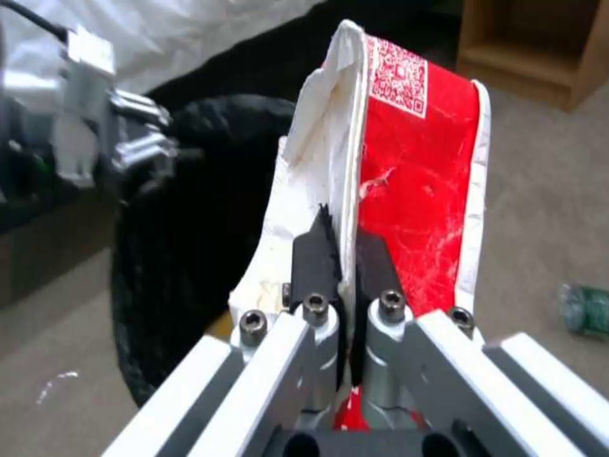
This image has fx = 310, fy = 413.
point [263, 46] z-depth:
0.81 m
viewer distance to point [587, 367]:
0.50 m
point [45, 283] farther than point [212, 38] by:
0.12 m
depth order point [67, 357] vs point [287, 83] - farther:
point [287, 83]
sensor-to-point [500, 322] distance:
0.57 m
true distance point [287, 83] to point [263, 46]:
0.11 m
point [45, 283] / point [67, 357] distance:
0.25 m
